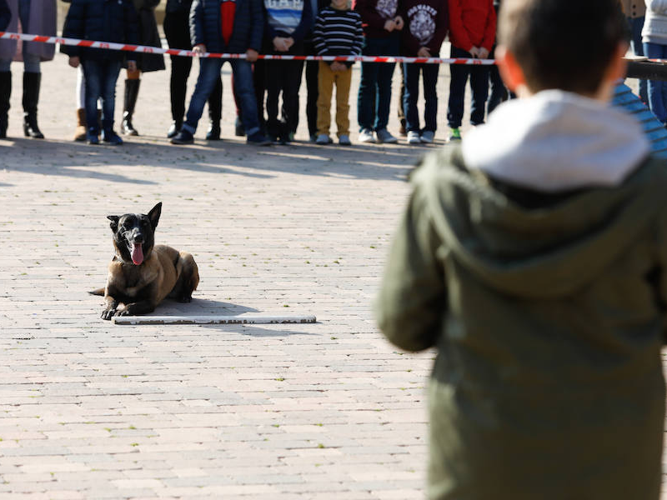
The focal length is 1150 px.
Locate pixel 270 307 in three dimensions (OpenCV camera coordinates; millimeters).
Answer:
(-430, 396, 7835)

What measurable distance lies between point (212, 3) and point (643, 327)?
12686 millimetres

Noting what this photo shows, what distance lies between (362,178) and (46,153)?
13.1ft

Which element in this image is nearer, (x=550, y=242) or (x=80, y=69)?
(x=550, y=242)

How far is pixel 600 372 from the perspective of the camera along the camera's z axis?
229cm

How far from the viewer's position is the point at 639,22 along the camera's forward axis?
1723 centimetres

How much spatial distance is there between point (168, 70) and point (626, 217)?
25.0 metres

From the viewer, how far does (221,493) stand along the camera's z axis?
466 centimetres

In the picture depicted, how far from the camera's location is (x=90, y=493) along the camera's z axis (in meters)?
4.62

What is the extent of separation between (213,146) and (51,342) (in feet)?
27.7

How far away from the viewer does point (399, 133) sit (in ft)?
54.9

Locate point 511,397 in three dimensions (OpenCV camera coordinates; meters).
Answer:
(0.36, 0.30, 2.31)

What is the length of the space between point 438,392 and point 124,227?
5424 mm

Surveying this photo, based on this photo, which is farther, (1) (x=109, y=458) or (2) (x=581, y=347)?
(1) (x=109, y=458)

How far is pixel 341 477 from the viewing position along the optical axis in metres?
4.87

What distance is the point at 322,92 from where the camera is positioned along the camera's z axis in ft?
49.2

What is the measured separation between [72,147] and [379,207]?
4.92 metres

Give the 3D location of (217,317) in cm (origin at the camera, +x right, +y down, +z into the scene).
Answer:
(-76, 44, 747)

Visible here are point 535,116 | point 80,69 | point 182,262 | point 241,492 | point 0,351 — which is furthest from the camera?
point 80,69

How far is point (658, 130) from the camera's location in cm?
1132

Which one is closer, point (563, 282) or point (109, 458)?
point (563, 282)

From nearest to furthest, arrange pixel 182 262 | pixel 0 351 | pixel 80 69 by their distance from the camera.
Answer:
pixel 0 351 → pixel 182 262 → pixel 80 69

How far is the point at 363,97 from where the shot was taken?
1551 centimetres
